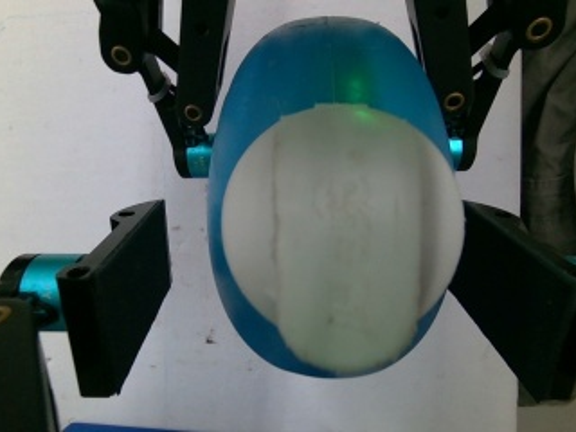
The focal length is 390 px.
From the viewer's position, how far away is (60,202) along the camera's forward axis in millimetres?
350

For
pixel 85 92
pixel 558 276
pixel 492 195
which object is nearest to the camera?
pixel 558 276

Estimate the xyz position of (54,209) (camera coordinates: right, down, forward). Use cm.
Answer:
(-21.6, -0.6, 35.0)

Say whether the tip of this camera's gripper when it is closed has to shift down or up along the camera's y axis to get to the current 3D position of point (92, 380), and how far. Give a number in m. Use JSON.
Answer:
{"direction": "down", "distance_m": 0.026}

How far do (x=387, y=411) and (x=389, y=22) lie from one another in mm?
328

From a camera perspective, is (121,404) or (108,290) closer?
(108,290)

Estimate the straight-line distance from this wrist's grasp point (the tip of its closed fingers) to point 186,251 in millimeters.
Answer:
249

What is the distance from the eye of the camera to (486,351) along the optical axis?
0.32 m

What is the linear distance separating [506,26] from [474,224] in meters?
0.06

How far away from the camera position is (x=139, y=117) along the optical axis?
0.34 metres

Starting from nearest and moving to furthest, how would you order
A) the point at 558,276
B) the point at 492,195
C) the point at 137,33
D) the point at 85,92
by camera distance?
the point at 558,276, the point at 137,33, the point at 492,195, the point at 85,92

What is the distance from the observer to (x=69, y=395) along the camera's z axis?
0.35 meters

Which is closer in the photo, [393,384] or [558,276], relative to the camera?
[558,276]

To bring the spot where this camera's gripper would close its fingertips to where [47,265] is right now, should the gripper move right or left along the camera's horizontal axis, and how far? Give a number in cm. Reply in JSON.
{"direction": "left", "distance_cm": 5.7}

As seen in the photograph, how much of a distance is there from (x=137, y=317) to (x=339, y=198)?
53mm

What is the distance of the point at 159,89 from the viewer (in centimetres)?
12.8

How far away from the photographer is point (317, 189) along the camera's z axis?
72mm

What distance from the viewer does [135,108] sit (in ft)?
1.14

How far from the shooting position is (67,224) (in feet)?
1.15

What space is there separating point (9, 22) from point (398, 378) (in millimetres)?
480

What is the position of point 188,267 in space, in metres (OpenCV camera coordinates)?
(-0.088, 0.045, 0.341)

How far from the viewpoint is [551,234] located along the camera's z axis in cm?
37.7

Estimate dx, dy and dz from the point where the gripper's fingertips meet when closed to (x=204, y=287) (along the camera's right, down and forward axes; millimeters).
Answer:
(-80, 56, 227)

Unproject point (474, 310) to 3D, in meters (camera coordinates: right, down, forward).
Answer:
(0.046, 0.023, 0.098)

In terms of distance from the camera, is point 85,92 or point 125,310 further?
point 85,92

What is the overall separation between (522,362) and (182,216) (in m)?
0.30
